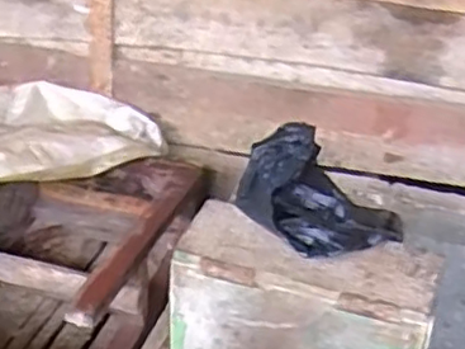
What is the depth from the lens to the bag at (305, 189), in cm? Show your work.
Opposite edges: (285, 123), (399, 242)
True size across the view ~ 22.9 cm
Size in pixels = sqrt((399 - 285)**2 + (242 - 123)**2) = 165 px
Focal length ~ 760 px
Distance from the camera = focal length * true size / size in pixels = 760 * 22.9 / 165 = 105.5 cm
